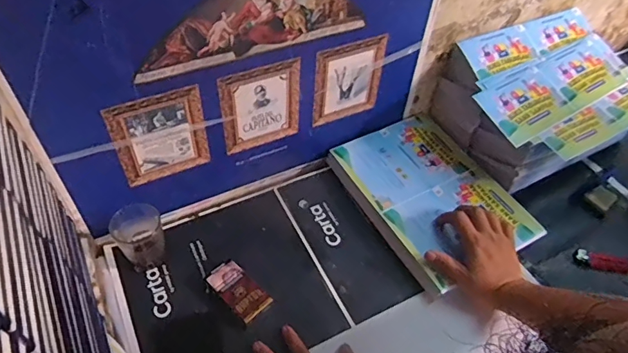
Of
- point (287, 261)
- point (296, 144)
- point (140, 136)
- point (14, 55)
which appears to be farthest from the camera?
point (296, 144)

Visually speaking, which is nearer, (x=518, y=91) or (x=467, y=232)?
(x=467, y=232)

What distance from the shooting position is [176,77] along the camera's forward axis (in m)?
0.583

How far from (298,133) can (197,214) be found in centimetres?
20.8

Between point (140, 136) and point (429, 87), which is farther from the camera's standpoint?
point (429, 87)

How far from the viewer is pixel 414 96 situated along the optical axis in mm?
832

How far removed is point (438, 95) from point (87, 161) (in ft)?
1.910

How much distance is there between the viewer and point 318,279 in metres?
0.686

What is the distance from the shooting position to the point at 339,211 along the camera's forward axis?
76.6 cm

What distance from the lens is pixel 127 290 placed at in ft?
2.171

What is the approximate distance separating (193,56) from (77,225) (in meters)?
0.305

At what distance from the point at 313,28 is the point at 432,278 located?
0.386 meters

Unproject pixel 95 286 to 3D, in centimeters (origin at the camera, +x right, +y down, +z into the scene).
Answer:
(-29.2, 14.7, 62.4)

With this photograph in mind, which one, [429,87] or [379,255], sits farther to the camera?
[429,87]

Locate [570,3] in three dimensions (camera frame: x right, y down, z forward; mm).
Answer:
(466, -314, 847)

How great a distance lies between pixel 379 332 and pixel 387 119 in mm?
377

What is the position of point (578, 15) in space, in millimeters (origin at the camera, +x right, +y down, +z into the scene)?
(480, -293, 847)

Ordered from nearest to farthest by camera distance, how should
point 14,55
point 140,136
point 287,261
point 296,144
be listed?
point 14,55, point 140,136, point 287,261, point 296,144

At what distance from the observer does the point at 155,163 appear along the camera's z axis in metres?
0.660

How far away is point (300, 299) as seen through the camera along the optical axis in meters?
0.663

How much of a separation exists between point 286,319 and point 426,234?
245mm

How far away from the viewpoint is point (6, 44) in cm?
46.0

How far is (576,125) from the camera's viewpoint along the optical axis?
730 mm
